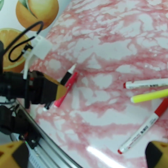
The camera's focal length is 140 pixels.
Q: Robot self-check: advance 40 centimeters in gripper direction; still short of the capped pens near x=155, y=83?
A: nope
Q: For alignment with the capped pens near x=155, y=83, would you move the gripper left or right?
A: right
